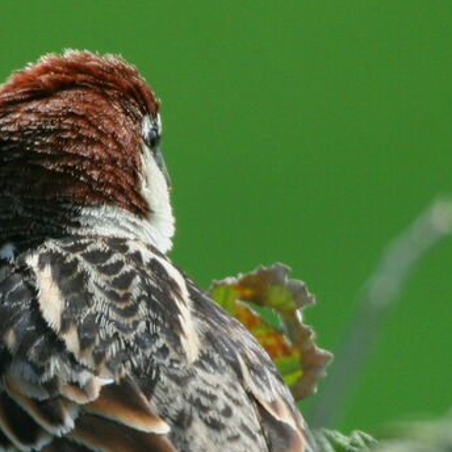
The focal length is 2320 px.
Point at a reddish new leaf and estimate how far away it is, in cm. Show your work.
Pixel: (287, 323)
Opposite edges: (245, 272), (317, 385)
Size in pixels = √((317 − 245)² + (385 − 272)²) = 134 px
Real size ≈ 1.8 cm
Depth = focal length × real size ÷ size in pixels = 2320 × 1.8 ÷ 134 = 31.2 cm
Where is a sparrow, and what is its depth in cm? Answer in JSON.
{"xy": [100, 385], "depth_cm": 34.3}
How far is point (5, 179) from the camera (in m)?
0.40
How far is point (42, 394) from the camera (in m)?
0.35
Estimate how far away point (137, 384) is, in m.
0.34
